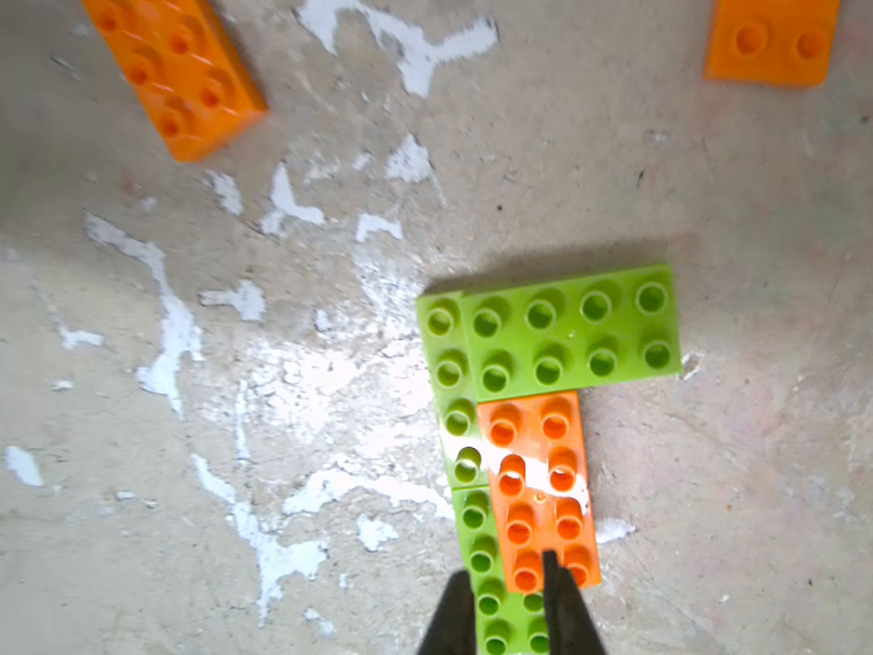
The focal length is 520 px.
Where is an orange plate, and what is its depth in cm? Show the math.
Position in the image: (532, 429)
Endpoints: (492, 501), (572, 490)
Apparent size = √((572 − 492)² + (501 − 490)²) = 81 px
Actual size ≈ 2.6 cm
Depth = focal length × actual size / apparent size = 520 × 2.6 / 81 = 16.7 cm
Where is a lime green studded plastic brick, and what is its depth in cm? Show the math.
Position in the image: (572, 334)
Endpoints: (428, 352), (676, 319)
Apparent size = √((676 − 428)² + (352 − 319)²) = 250 px
Actual size ≈ 7.8 cm
Depth = focal length × actual size / apparent size = 520 × 7.8 / 250 = 16.2 cm
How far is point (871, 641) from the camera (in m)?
0.188
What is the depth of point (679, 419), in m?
0.177
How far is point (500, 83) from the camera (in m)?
0.161
